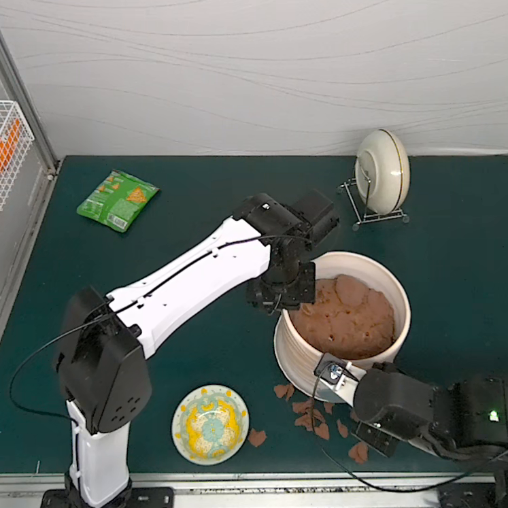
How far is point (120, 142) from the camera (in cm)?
122.4
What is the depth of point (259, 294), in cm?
73.0
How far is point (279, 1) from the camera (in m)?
0.952
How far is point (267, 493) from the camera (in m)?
0.784
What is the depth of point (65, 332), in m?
0.496
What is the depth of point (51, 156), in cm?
123.7
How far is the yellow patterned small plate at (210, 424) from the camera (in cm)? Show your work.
Actual span ≈ 12.4 cm
Opposite edges: (181, 452), (239, 395)
Span in the image = √((239 − 181)² + (452 − 395)²) = 81 px
Focal length ≈ 500 px
Distance from the camera = focal length × actual span / span in the image = 500 × 12.4 / 81 = 76.5 cm
